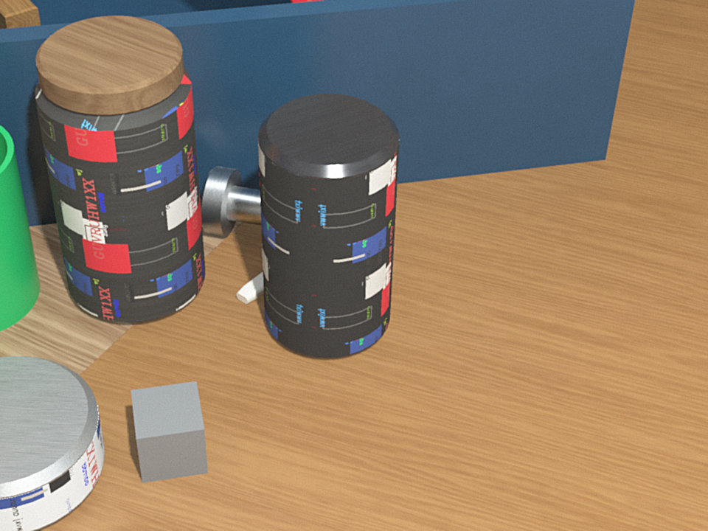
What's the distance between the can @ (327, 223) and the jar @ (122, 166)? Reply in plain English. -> approx 0.099 m
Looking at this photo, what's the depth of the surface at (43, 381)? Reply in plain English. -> Approximately 0.581 m.
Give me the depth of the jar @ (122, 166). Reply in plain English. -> Its depth is about 0.589 m.
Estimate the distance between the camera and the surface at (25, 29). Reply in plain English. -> The surface at (25, 29) sits about 0.652 m away.
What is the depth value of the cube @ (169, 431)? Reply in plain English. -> The depth is 0.566 m.
